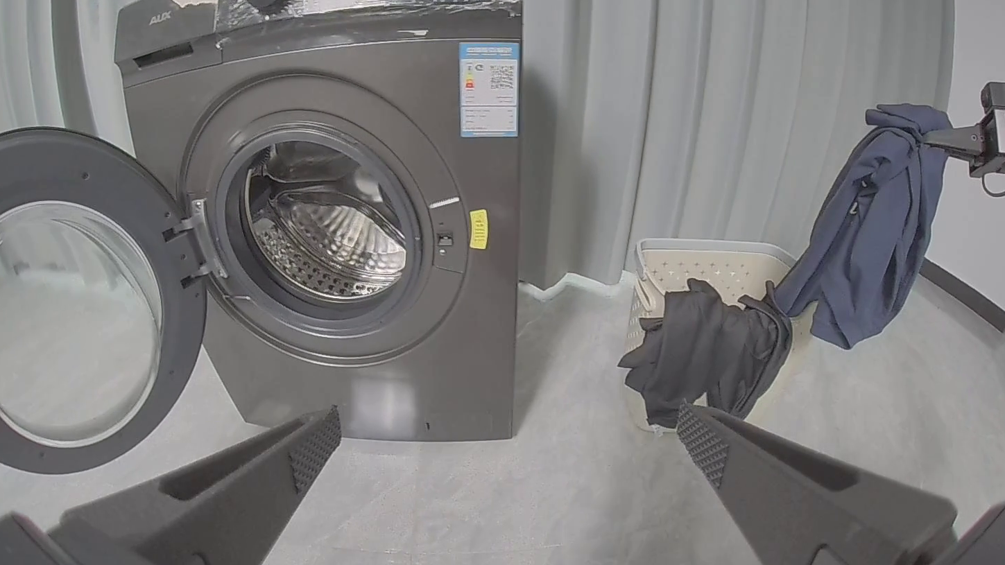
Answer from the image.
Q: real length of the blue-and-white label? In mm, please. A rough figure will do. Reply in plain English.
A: 109mm.
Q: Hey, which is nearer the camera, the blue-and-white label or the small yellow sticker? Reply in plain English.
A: The blue-and-white label is closer to the camera.
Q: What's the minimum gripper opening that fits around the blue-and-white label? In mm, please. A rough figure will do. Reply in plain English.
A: 68mm, roughly.
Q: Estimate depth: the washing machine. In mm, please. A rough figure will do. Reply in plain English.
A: The camera is 775mm from the washing machine.
